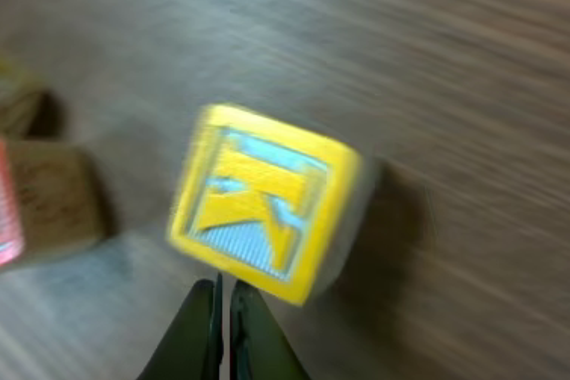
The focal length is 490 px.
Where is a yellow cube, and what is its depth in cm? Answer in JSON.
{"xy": [268, 209], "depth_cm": 8.8}
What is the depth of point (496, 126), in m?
0.101
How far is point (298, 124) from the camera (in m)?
0.119
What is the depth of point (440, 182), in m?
0.105
